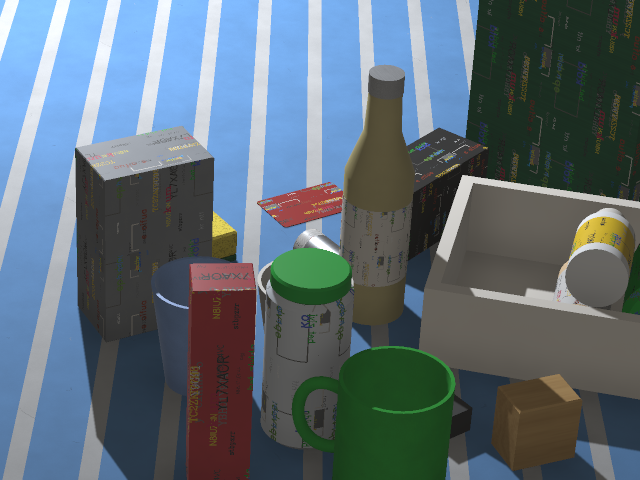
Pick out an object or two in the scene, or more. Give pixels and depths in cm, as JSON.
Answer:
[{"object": "box", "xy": [138, 222], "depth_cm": 163.9}]

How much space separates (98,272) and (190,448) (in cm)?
23.4

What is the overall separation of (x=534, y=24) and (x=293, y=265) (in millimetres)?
428

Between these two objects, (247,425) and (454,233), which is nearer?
(247,425)

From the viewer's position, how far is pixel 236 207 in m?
1.889

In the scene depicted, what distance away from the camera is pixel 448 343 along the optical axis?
166.7 cm

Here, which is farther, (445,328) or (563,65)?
(563,65)

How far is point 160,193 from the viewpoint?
1635 millimetres

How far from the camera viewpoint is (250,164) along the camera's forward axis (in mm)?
1962

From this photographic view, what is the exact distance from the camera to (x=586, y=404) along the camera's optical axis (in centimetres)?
164.3

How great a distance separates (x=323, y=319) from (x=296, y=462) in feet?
0.424

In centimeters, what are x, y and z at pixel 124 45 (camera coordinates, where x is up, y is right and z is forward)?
(21.4, -21.5, 217.7)

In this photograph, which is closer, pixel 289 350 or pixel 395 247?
pixel 289 350

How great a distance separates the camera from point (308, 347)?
1.513 m

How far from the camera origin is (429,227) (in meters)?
1.829

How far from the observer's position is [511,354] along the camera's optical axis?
165.8 cm

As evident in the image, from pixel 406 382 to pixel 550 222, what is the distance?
0.326 m

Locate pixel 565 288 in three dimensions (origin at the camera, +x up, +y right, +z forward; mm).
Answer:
(-42, 212, 1705)
